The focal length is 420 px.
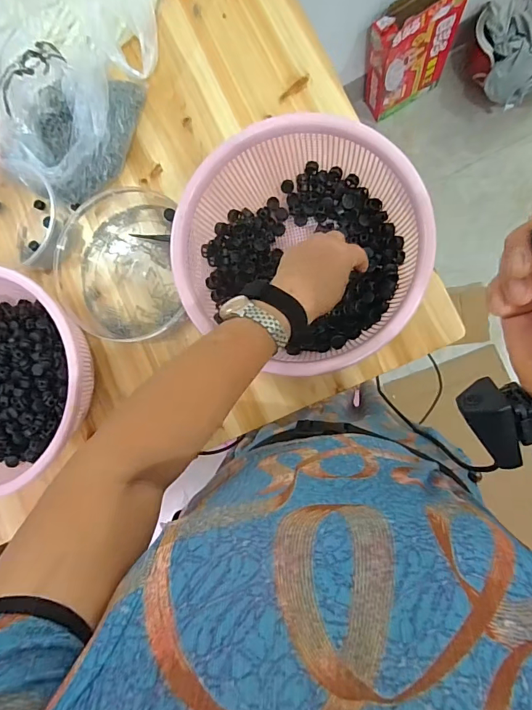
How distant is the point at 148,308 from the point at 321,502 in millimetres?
417

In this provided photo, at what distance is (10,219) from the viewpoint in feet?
2.106

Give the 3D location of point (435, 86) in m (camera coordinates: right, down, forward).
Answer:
(0.508, -0.804, 1.232)

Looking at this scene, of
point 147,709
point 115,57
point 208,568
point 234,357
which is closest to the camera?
point 147,709

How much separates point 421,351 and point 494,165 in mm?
1016

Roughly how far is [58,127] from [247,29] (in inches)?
11.89

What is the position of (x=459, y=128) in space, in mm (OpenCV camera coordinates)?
(581, -679, 1235)

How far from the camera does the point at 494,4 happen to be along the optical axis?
1.047 metres

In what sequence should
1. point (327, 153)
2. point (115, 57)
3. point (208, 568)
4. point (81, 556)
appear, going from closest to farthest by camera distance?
point (208, 568) → point (81, 556) → point (327, 153) → point (115, 57)

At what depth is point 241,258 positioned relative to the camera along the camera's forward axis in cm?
54.4

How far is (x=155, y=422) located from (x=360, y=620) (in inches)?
7.49

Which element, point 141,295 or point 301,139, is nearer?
point 301,139

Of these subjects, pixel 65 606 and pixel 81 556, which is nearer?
pixel 65 606

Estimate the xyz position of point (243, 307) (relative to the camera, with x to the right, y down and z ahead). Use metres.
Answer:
(-0.020, -0.043, 0.384)

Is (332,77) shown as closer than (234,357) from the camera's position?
No

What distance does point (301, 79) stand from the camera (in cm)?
55.6

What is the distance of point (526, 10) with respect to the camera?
104.2 centimetres

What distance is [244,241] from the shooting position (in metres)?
0.546

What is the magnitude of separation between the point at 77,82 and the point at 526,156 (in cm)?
123.4

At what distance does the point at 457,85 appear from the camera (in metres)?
1.212

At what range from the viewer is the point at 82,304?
61.2cm

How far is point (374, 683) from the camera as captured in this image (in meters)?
0.158

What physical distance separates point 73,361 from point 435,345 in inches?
17.37
